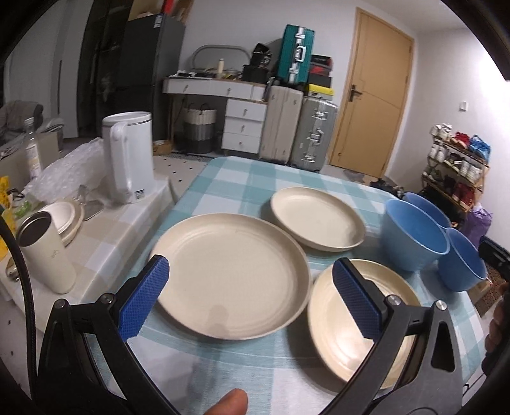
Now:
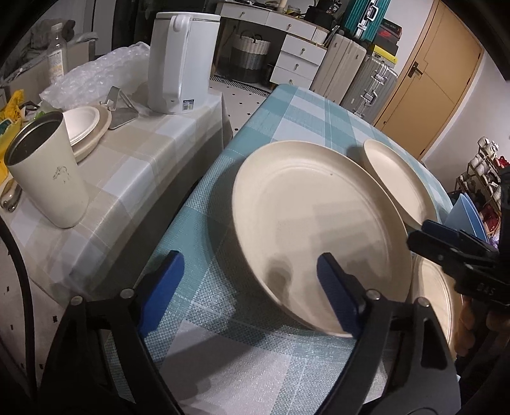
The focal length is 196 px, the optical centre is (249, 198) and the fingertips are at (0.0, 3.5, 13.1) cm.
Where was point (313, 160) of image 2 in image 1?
[218, 225]
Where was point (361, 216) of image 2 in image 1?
[265, 257]
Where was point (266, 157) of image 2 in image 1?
[175, 233]
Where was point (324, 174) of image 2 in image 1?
[229, 233]
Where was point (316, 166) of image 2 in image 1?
[222, 228]
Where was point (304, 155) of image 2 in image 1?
[212, 221]
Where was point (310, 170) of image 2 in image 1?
[217, 233]
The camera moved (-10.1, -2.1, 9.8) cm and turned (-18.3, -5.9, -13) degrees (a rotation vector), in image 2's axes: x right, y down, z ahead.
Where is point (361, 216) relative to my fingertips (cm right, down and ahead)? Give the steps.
In image 1: (265, 257)
Lens distortion: too large to triangulate
Depth: about 21.9 cm
Right of the camera: about 14.3 cm
Down from the camera: about 2.2 cm
From the fingertips = (right, down, depth) - fingertips = (14.3, 2.2, 21.9) - (0.0, 3.5, 13.1) = (14.3, -1.3, 8.8) cm
Between the fingers? no
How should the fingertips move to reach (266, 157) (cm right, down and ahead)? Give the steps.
In image 1: (175, 233)
Lens distortion: too large to triangulate
Depth: about 20.6 cm
Right of the camera = (x - centre x) * depth / focal length = (266 - 249) * 20.6 / 196 = 1.8 cm
Down from the camera = (y - centre y) * depth / focal length = (157 - 198) * 20.6 / 196 = -4.3 cm
From the fingertips = (right, down, depth) - fingertips = (1.8, -4.3, 20.6) - (0.0, 3.5, 13.1) = (1.8, -7.8, 7.5) cm
Between the fingers? no
